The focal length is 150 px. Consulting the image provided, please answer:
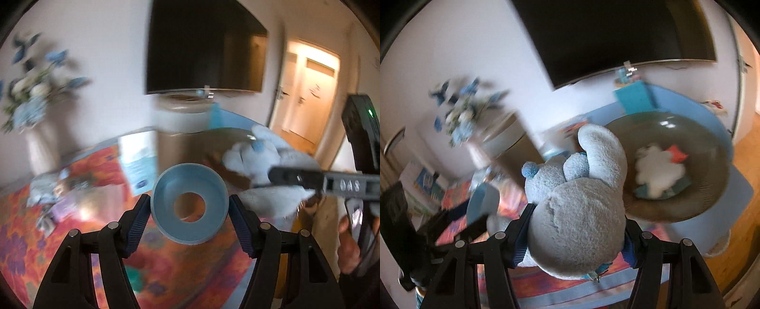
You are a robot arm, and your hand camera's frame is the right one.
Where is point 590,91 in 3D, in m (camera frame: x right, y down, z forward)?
(0.075, -0.303, 0.519)

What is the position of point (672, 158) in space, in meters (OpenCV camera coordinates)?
(0.196, -0.018, 0.236)

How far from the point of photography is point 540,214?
8.6cm

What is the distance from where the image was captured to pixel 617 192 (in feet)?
0.301

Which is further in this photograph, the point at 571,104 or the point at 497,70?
the point at 571,104

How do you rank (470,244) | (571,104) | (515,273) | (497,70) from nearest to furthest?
(470,244) < (515,273) < (497,70) < (571,104)

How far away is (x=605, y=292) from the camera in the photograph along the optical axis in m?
0.155

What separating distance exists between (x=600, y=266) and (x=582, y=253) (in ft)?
0.048

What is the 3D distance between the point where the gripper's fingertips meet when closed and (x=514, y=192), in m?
0.281

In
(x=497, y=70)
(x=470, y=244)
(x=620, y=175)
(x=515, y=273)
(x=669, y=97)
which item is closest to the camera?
(x=470, y=244)

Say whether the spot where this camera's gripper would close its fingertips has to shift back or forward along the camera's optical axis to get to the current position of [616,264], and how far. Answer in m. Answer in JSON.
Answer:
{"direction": "forward", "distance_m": 0.052}

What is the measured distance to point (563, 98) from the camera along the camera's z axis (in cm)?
52.4

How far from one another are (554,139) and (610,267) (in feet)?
0.880

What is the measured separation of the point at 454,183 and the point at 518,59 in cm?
64.0

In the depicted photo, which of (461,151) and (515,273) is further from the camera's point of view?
(461,151)

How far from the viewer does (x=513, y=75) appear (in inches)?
16.70

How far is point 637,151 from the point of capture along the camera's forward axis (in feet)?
0.977

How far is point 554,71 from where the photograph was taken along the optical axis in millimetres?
366

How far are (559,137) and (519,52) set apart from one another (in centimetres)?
38.1

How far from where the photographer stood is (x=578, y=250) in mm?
70

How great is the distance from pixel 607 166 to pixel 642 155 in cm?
21.9

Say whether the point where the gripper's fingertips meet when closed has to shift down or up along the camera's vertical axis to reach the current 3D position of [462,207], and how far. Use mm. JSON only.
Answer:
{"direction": "down", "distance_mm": 22}

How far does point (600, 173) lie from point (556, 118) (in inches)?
20.51

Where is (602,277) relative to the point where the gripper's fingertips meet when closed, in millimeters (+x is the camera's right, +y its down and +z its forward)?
(46, 129, 45)

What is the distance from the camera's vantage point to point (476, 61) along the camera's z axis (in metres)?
0.345

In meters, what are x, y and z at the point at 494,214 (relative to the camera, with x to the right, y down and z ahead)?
(-0.087, 0.052, 0.144)

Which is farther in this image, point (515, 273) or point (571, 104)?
point (571, 104)
